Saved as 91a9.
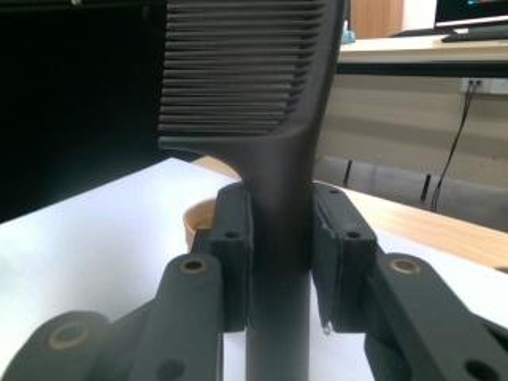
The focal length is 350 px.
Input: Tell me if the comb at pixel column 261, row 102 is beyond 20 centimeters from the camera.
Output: No.
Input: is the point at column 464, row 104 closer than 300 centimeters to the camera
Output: Yes.
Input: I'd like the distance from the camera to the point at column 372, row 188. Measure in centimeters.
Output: About 195.7 centimeters.
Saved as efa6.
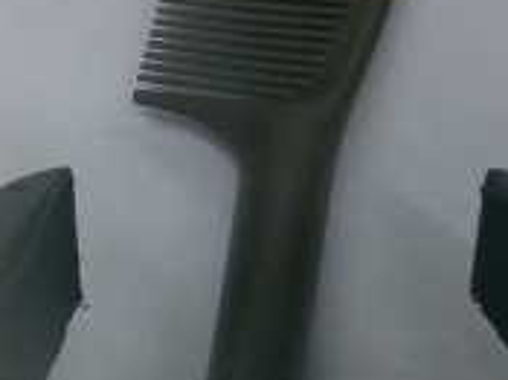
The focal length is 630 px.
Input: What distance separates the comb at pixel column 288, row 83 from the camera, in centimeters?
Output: About 13.1 centimeters.
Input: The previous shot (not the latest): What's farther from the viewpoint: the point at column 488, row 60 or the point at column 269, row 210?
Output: The point at column 488, row 60, by depth.
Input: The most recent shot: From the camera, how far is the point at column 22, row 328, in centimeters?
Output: The depth is 7.4 centimeters.
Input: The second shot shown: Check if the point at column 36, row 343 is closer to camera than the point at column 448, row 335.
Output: Yes.
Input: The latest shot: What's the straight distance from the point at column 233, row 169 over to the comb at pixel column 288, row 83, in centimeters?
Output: Somewhere around 2.3 centimeters.
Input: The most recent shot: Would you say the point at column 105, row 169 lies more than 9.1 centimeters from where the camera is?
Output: Yes.
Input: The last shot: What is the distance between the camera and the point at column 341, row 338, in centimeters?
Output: It's roughly 13.6 centimeters from the lens.
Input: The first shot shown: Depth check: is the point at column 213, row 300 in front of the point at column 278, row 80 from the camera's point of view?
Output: Yes.
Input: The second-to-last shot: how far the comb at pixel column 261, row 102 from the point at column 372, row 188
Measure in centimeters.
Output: 198.9 centimeters or so.
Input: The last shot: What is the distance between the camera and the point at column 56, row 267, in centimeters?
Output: About 8.8 centimeters.
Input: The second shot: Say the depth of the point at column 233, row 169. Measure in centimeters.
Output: 14.0 centimeters.
